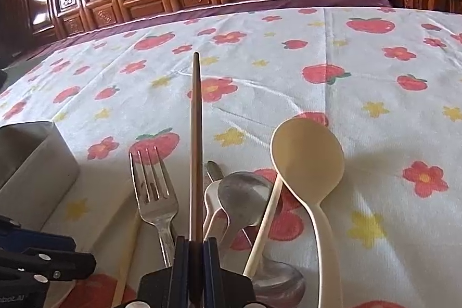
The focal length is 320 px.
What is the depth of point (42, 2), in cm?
150.2
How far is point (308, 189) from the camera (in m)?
0.196
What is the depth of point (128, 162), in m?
0.288
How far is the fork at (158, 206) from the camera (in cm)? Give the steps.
Physical span ≈ 2.7 cm
Edge pixels: (139, 212), (177, 202)
Apparent span = sqrt((177 - 139)^2 + (212 - 202)^2) = 39 px
Distance from the camera = focal length * physical span / apparent span = 320 * 2.7 / 39 = 22.2 cm
